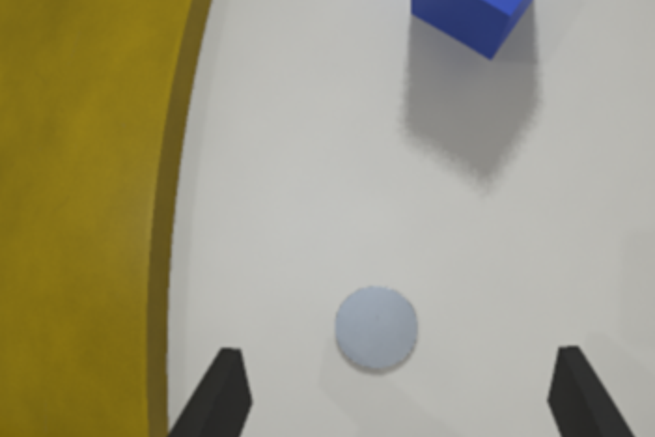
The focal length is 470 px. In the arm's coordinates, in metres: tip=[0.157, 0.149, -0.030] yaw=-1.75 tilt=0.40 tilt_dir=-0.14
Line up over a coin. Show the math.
Coin: pixel (376, 327)
Spot straight below the gripper: (401, 353)
Gap right in the picture: about -0.008 m
Gap up in the picture: about 0.008 m
Picture right, in the arm's axes = (cos(yaw), sin(yaw)) = (cos(-1.75), sin(-1.75)) = (-0.178, -0.984)
Picture up, in the arm's axes = (-sin(yaw), cos(yaw)) = (0.984, -0.178)
Move = gap right * picture right + gap up * picture up = -0.008 * (-0.178, -0.984) + 0.008 * (0.984, -0.178) = (0.009, 0.006) m
Goal = tip + move = (0.157, 0.149) + (0.009, 0.006) = (0.166, 0.155) m
Distance to move = sqrt(0.009^2 + 0.006^2) = 0.011 m
Lined up before moving (within 0.02 m)? 0.011 < 0.02, so yes
